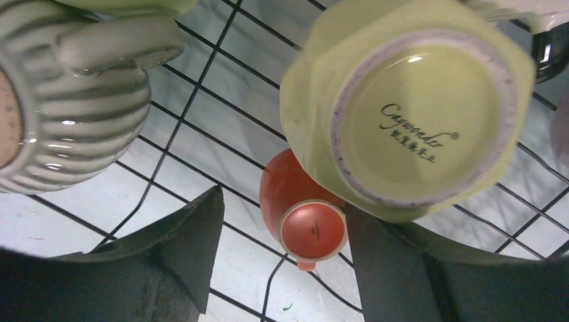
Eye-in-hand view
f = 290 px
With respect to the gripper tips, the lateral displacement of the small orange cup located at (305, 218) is 1.1 centimeters to the right.
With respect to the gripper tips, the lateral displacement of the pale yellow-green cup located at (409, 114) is 3.4 centimeters to the right.
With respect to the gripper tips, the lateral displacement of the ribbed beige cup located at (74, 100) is 9.0 centimeters to the left.
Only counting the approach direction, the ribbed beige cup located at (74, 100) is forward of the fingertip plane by 1.7 centimeters.
